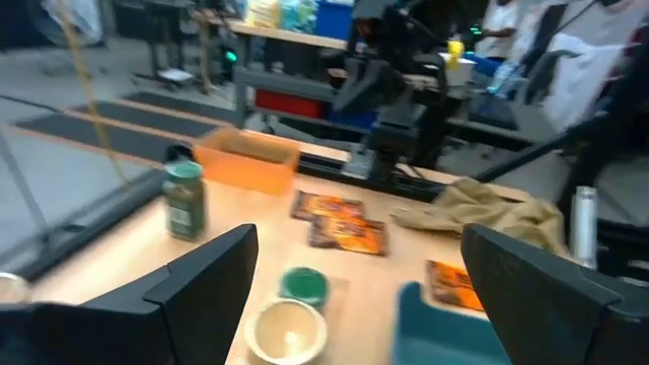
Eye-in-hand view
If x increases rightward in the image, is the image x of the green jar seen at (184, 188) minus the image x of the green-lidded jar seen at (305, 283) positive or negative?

negative

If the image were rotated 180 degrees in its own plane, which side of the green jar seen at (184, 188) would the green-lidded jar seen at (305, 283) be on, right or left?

left

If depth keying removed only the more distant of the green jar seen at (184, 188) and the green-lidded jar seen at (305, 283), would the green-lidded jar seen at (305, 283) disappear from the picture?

no

